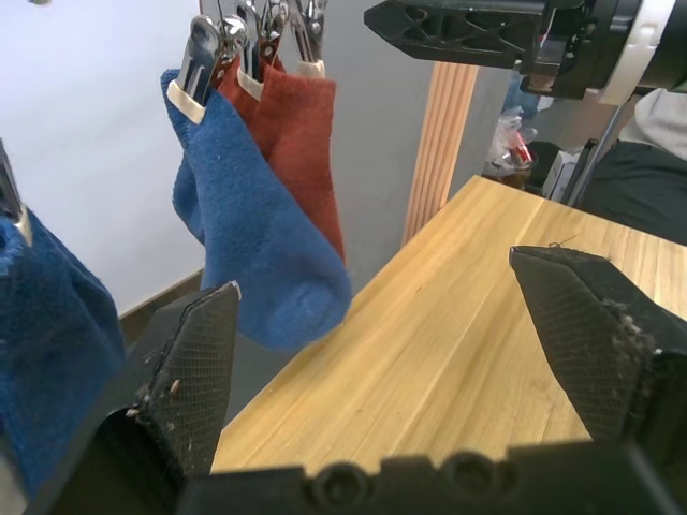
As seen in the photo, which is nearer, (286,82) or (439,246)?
(286,82)

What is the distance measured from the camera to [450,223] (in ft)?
1.46

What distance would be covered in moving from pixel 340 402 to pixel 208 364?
0.23 metres

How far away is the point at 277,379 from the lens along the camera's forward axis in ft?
1.01

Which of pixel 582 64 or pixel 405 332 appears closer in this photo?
pixel 582 64

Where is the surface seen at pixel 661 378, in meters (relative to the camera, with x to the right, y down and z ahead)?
(0.046, 0.018, 0.060)

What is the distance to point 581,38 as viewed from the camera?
168 millimetres

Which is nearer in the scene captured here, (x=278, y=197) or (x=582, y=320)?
(x=582, y=320)

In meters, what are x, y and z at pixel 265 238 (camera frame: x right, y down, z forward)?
(-0.040, -0.008, 0.214)

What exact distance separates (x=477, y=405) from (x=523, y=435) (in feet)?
0.11

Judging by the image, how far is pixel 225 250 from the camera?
0.704ft

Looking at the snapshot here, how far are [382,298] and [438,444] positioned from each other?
0.438 ft

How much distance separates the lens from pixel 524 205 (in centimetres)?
46.2

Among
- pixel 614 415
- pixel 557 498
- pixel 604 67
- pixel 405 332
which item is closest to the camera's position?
pixel 557 498

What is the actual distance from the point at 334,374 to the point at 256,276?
12.0 centimetres

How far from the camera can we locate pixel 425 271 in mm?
392

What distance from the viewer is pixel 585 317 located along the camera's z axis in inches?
2.97

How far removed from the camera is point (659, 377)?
0.198ft

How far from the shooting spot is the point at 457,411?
0.948 ft

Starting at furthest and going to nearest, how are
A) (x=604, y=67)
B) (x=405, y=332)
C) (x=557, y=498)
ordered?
1. (x=405, y=332)
2. (x=604, y=67)
3. (x=557, y=498)

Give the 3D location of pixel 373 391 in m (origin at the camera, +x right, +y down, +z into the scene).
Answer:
(0.020, 0.097, 0.300)

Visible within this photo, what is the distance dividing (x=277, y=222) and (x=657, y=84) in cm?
17.7

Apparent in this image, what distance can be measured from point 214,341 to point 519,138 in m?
1.42
